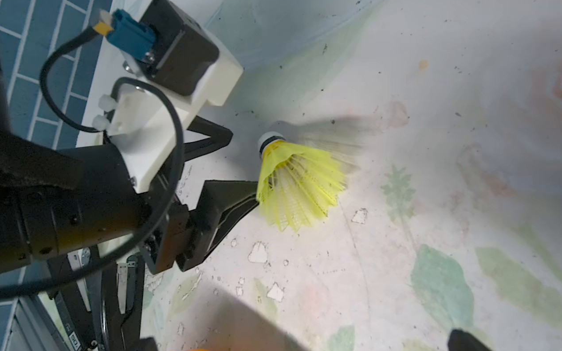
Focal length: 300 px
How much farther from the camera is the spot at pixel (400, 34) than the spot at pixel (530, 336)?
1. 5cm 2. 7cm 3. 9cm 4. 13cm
2
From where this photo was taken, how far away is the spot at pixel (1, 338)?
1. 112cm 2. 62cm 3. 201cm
2
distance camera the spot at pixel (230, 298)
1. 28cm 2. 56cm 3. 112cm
1
